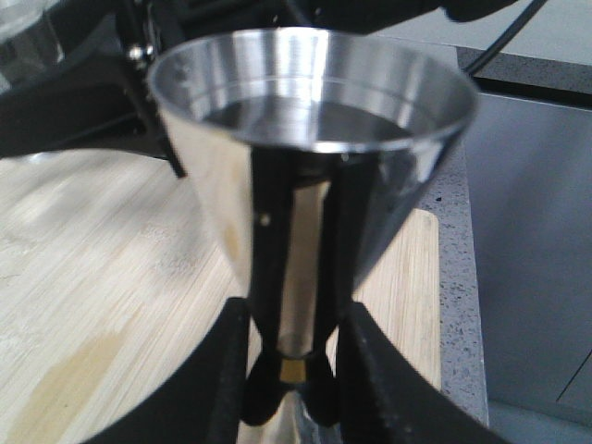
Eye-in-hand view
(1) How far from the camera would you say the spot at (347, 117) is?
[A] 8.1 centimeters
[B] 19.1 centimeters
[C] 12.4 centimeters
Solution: C
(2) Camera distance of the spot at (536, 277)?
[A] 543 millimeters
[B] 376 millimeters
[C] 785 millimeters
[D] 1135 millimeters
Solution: C
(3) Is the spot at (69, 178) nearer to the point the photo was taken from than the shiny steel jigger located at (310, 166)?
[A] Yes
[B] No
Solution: B
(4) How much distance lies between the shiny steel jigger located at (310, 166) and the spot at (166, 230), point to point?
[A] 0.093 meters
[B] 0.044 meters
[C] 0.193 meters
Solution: C
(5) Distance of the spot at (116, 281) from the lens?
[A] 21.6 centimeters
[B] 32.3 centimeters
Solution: A
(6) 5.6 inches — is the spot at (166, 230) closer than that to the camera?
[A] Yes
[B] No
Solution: B
